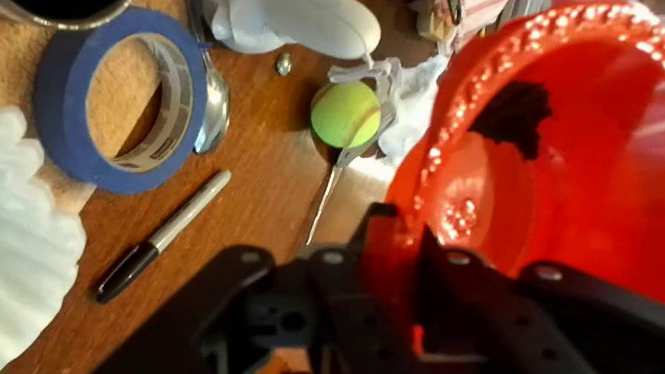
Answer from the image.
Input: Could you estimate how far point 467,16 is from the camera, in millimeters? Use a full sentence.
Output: Relative to the camera, point 467,16 sits at a depth of 734 millimetres.
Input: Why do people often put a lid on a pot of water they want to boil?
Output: A lid traps heat so the water boils sooner.
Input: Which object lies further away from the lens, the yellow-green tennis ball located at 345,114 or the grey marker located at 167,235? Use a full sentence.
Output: Given the yellow-green tennis ball located at 345,114 and the grey marker located at 167,235, the farther one from the lens is the yellow-green tennis ball.
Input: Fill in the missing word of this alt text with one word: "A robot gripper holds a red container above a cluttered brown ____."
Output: Table
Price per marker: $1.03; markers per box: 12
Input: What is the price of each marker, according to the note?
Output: Each marker costs $1.03.
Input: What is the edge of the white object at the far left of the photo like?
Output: Ruffled, with wavy ridges
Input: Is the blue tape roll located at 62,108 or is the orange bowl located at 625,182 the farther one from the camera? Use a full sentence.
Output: In terms of distance to the camera, between the blue tape roll located at 62,108 and the orange bowl located at 625,182 the larger belongs to the blue tape roll.
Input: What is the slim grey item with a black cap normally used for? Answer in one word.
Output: Writing
